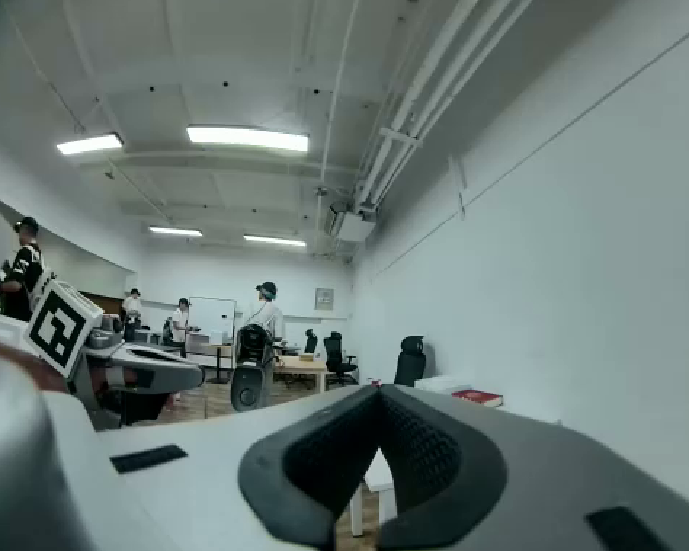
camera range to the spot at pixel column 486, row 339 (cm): 121
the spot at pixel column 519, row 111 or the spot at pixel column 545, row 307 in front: spot at pixel column 545, row 307
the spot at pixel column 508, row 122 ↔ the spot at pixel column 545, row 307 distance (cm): 126
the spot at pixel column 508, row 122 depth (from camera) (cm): 107
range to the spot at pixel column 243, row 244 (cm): 533
